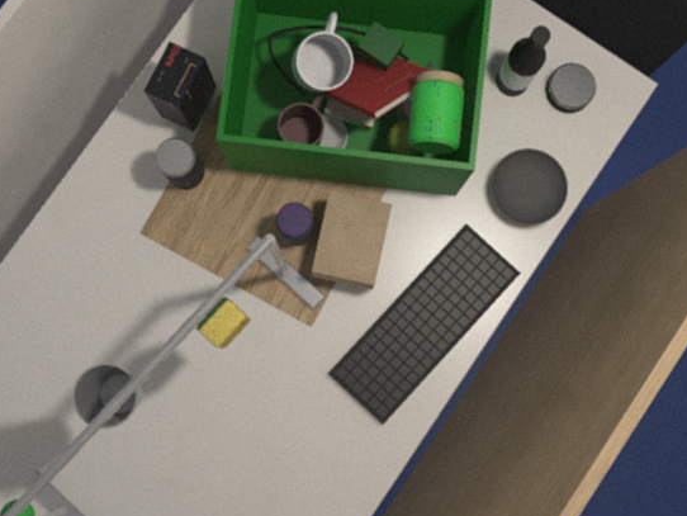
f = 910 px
Prompt: Let me know the depth of pixel (486, 259).
1. 3.30m
2. 1.59m
Response: 2

Prompt: How far is pixel (383, 321) from me, looking through this camera?
1. 0.80m
2. 0.40m
3. 1.58m
Response: 3

Prompt: Which of pixel (222, 330) and pixel (342, 402) is the camera farther from?
1. pixel (222, 330)
2. pixel (342, 402)
Response: 2

Prompt: Which is farther away in this picture, the box at (380, 46) or pixel (238, 312)?
1. the box at (380, 46)
2. pixel (238, 312)
Response: 1

Prompt: I'd like the distance from the camera to the mug at (302, 123).
1. 1.60m
2. 0.78m
Response: 1

Prompt: How far does the box at (380, 46) sit from the mug at (302, 123)?
1. 0.20m
2. 0.12m
Response: 1

Prompt: Pixel (132, 334) closer than 3.9m to the lens?
1. Yes
2. No
Response: 1

Prompt: Let me know the depth of pixel (412, 79).
1. 0.70m
2. 3.19m
3. 0.33m
4. 1.49m
Response: 4

